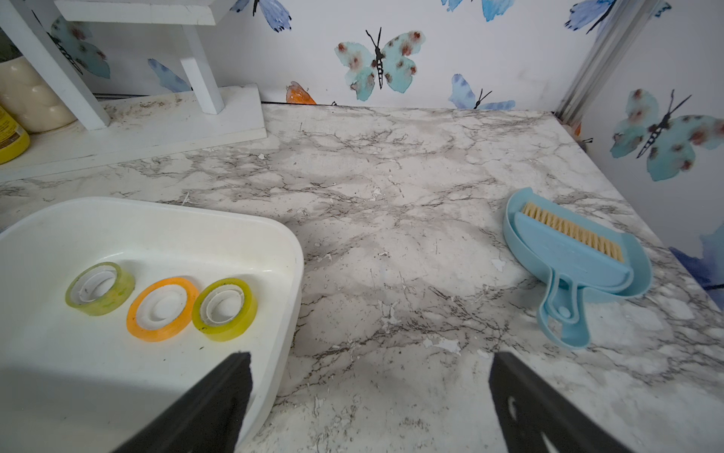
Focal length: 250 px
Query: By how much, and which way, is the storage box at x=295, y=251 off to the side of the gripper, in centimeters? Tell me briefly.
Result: For the storage box at x=295, y=251: 5.5 cm to the left.
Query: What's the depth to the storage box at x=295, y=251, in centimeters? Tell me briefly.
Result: 19.9 cm.
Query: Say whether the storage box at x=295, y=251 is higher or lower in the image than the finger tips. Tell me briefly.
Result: The storage box at x=295, y=251 is higher in the image.
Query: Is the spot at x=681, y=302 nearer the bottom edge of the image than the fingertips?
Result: No.
